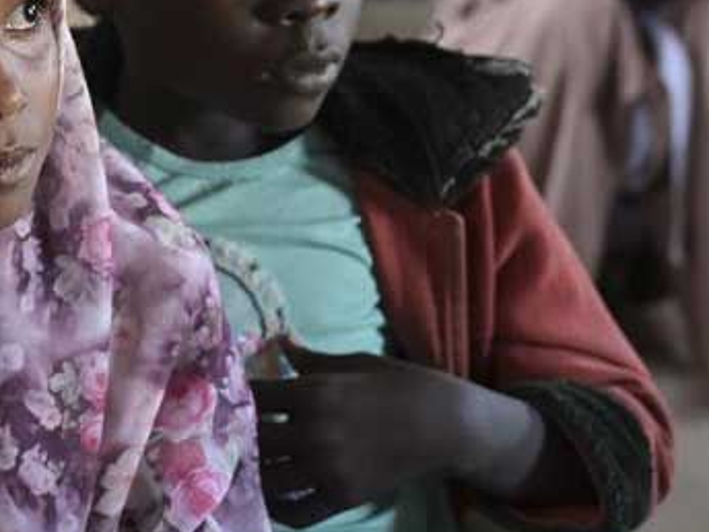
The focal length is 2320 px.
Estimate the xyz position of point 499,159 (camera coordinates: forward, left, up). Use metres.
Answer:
(1.99, -0.12, 0.09)

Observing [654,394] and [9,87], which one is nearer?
[9,87]

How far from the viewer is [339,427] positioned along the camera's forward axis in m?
1.72

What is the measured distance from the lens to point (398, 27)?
2.50 metres

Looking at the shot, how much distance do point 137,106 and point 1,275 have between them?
0.48 m

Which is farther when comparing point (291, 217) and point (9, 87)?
point (291, 217)

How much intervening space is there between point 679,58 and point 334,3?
2.89m

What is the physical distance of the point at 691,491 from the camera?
4189mm

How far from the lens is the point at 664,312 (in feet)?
16.0

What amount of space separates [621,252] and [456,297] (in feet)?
9.40

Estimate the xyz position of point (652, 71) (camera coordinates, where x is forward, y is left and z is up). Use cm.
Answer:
(467, -59, 39)

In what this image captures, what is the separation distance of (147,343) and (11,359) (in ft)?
0.33

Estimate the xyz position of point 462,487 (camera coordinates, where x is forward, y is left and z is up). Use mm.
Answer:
(2003, -93, -191)

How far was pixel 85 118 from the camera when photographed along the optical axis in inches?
62.7

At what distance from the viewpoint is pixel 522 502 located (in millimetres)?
1918

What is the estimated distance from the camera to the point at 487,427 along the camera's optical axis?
1808 mm

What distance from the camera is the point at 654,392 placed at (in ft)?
6.48

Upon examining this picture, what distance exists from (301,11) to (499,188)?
0.28m

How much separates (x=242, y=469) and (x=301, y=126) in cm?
38

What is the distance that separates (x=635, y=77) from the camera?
15.1 feet
